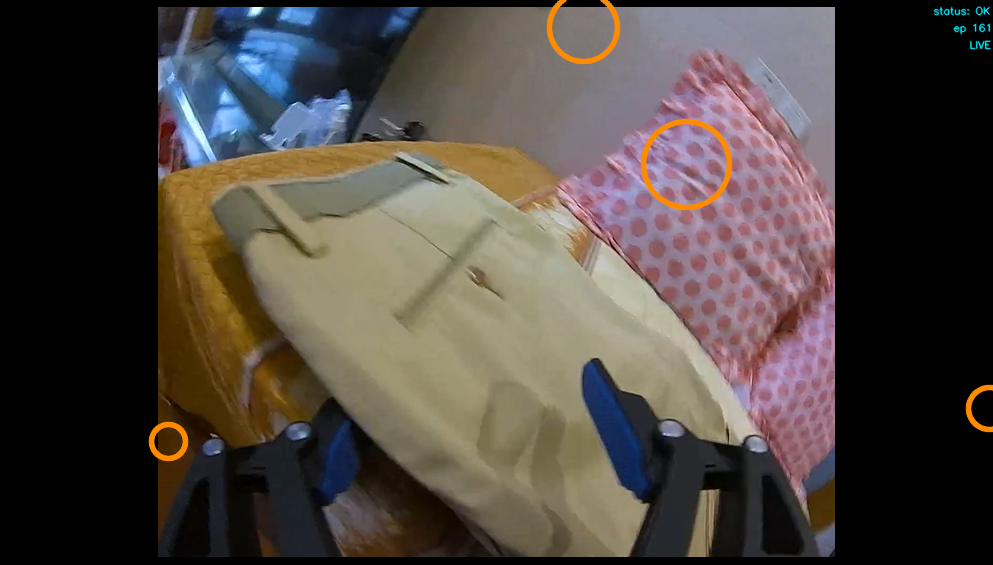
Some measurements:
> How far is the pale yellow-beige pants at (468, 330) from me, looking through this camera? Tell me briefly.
0.140 metres, roughly.
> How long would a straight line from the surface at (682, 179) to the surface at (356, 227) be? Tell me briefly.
approx 0.495 metres
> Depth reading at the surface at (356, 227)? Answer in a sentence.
The surface at (356, 227) sits about 0.147 metres away.
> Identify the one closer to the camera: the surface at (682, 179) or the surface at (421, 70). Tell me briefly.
Should be the surface at (682, 179).
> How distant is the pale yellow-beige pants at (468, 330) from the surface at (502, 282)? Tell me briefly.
Estimated: 0.049 metres.
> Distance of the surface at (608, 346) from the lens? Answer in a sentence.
The depth is 0.189 metres.
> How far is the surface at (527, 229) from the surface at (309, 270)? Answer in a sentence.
It's about 0.169 metres.
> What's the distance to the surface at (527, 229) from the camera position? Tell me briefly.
0.244 metres or so.
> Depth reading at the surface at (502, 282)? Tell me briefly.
Looks like 0.181 metres.
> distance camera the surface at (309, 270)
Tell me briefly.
0.108 metres or so.
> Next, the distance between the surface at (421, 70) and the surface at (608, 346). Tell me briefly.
Looks like 0.749 metres.
